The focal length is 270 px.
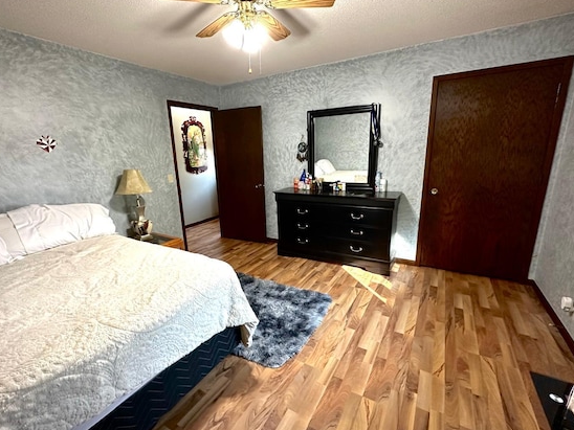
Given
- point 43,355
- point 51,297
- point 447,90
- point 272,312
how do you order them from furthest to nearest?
point 447,90
point 272,312
point 51,297
point 43,355

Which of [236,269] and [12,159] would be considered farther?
[236,269]

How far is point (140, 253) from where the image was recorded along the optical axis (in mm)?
1834

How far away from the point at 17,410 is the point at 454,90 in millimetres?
3525

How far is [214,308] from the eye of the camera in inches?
57.5

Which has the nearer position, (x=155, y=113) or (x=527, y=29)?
(x=527, y=29)

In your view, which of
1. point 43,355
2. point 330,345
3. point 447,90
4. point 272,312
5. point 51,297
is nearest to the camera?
point 43,355

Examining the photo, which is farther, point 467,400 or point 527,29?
point 527,29

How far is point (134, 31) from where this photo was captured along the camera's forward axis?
2076 millimetres

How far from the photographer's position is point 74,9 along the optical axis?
1722 millimetres

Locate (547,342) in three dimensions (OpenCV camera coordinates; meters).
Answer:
(1.78, 0.88, 1.90)

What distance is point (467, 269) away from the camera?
2899 mm

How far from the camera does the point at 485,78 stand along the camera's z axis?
253cm

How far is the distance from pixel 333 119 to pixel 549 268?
2.44m

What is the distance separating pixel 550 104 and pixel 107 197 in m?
4.10

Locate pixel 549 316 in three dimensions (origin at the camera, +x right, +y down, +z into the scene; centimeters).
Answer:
(205, 80, 218)

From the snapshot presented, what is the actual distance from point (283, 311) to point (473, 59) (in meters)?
2.82

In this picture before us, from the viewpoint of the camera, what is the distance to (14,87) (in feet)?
6.57

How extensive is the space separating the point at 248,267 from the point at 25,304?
214 cm

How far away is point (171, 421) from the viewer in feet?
4.50

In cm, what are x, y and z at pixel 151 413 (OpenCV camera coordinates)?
(-64, 93, 122)

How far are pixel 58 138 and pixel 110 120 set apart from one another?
505 millimetres

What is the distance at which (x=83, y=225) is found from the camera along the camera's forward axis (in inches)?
86.9
